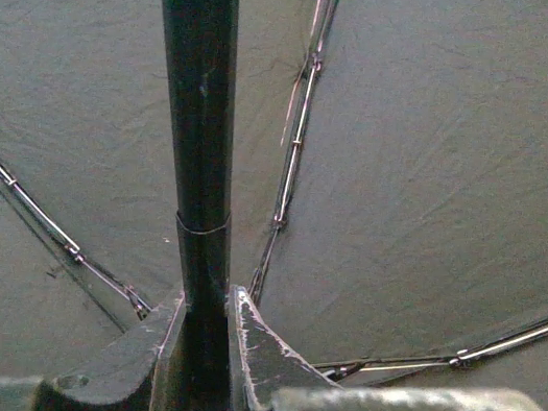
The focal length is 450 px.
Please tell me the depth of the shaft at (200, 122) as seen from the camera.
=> 8 centimeters
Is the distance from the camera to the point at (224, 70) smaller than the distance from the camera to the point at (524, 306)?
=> yep
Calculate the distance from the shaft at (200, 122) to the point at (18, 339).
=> 30 centimeters
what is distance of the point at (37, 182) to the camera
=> 33 centimeters
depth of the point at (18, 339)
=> 30 centimeters
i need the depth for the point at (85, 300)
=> 31 centimeters
